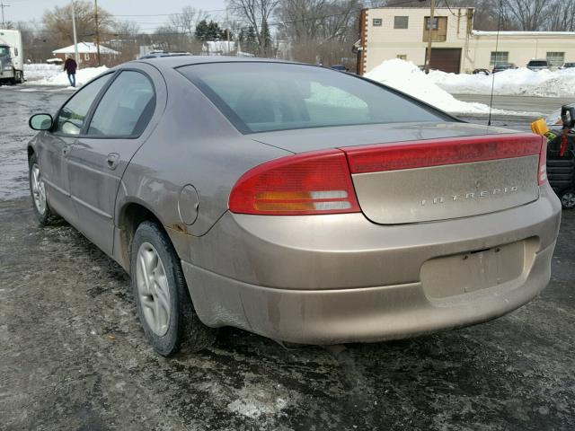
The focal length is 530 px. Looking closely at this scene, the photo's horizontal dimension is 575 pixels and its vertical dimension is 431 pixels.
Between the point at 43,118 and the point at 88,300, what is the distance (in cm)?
171

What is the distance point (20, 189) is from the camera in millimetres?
6402

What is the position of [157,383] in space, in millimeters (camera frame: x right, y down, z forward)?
(-587, 761, 2414)

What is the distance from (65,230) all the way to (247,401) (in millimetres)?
3181

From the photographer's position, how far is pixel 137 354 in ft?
8.79

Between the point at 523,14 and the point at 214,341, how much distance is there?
75288 mm

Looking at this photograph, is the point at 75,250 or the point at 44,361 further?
the point at 75,250

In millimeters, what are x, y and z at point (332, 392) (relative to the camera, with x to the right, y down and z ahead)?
(199, 779, 2346)

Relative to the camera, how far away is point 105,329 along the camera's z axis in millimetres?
2943

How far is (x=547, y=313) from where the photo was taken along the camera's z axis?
322 centimetres

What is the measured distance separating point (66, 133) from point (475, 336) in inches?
120

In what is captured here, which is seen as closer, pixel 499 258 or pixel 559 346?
pixel 499 258

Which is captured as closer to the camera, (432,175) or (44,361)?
(432,175)

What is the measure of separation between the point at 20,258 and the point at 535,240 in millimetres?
3583

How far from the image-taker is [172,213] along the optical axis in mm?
2291

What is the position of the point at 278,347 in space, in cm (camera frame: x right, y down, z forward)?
(-4, 68, 276)

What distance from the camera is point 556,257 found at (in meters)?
4.20

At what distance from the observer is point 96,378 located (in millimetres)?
2451

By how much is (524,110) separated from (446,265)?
1795cm

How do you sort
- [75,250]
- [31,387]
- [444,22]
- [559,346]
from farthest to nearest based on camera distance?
[444,22] > [75,250] > [559,346] > [31,387]

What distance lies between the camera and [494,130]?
2373 millimetres

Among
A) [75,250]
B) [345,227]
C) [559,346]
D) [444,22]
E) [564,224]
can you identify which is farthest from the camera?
[444,22]

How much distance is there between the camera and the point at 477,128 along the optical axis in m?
2.40
